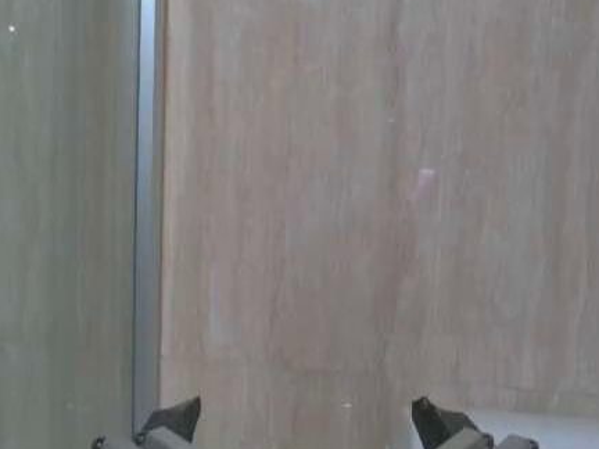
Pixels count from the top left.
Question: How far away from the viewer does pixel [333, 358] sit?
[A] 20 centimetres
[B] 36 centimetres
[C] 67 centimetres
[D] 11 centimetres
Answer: C

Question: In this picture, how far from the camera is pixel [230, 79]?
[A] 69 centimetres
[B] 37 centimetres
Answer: A

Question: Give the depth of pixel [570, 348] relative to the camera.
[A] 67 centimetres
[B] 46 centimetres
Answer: A

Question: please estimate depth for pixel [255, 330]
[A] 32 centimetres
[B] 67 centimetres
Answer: B

